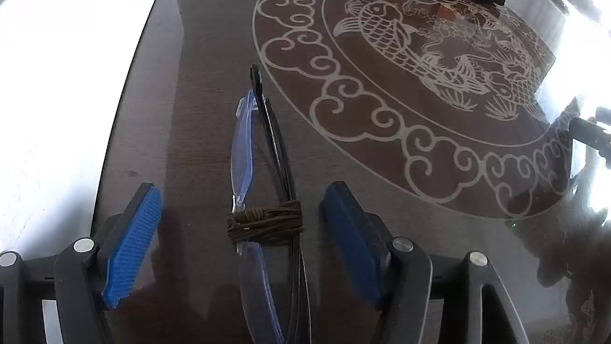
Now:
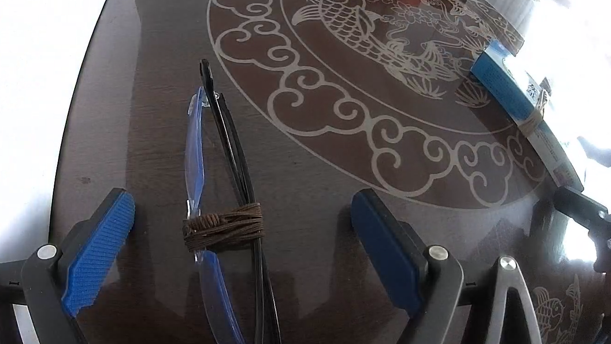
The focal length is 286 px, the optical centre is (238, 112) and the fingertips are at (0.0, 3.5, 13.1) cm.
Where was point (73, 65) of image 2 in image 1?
[123, 65]
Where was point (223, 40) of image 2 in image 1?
[268, 48]
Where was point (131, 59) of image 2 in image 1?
[176, 61]
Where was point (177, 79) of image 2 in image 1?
[224, 83]
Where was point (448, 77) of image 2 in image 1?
[479, 90]
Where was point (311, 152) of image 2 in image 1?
[350, 157]
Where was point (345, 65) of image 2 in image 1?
[383, 75]
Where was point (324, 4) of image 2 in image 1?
[363, 17]
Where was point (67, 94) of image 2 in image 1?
[117, 92]
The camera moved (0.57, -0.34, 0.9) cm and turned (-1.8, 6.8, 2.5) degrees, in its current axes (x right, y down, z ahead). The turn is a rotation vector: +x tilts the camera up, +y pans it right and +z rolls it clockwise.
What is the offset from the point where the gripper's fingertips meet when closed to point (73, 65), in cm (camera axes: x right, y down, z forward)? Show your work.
Match in image 1: (123, 65)
Lens distortion: too large to triangulate
Estimated depth ≈ 16.3 cm
Right of the camera ≈ -10.8 cm
Down from the camera ≈ -3.1 cm
Offset = (right, down, depth) - fingertips = (-10.8, -3.1, 16.3) - (0.0, 3.5, 13.1) = (-10.8, -6.6, 3.2) cm
Would the fingertips close on that exact spot? no
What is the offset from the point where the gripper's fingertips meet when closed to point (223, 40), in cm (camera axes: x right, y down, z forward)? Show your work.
Match in image 1: (268, 48)
Lens distortion: small
Corrected for the turn = (268, 48) rotated by (1.8, -6.8, -2.5) degrees = (231, 38)
Parallax in x = 231 - 223 = 8 px, too small to triangulate
Estimated depth ≈ 18.7 cm
Right of the camera = (x - centre x) * depth / focal length = (223 - 238) * 18.7 / 286 = -1.0 cm
Down from the camera = (y - centre y) * depth / focal length = (40 - 112) * 18.7 / 286 = -4.7 cm
Offset = (right, down, depth) - fingertips = (-1.0, -4.7, 18.7) - (0.0, 3.5, 13.1) = (-1.0, -8.2, 5.6) cm
Would the fingertips close on that exact spot? no
